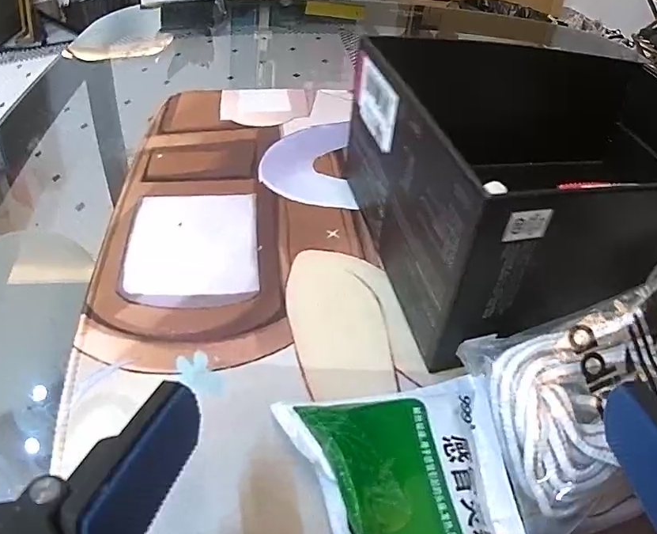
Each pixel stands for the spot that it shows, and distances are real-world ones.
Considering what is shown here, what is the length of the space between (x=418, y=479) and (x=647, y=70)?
26.7 centimetres

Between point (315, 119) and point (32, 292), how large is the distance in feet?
0.665

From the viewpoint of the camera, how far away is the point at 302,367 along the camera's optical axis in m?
0.174

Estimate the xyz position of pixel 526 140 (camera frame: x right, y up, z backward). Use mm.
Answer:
(117, 75, -265)

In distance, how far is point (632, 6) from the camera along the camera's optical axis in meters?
1.783

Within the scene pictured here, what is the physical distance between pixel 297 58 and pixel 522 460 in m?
0.366

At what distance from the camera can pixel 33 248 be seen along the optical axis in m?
0.212

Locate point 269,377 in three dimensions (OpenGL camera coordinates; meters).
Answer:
(-0.022, -0.039, -0.171)

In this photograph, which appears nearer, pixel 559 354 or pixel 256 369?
pixel 559 354

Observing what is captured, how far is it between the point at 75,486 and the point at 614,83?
317 mm

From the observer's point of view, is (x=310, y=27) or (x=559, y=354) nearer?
(x=559, y=354)

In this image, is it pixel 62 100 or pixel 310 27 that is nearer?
pixel 62 100

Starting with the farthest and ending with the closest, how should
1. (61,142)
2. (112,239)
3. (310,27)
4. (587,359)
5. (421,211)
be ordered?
(310,27), (61,142), (112,239), (421,211), (587,359)

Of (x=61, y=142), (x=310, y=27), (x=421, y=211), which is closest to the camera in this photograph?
(x=421, y=211)

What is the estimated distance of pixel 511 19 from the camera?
0.589 metres

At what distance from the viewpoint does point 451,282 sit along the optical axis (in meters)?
0.145

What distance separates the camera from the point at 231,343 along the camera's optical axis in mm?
180

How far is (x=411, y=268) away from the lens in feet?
0.582

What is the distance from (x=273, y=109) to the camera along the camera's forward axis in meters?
0.314

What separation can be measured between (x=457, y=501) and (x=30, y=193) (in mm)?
266

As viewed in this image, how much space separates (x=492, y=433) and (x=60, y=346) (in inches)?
6.54

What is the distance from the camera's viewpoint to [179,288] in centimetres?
19.8

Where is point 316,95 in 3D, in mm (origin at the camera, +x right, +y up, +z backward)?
(-11, 123, -335)
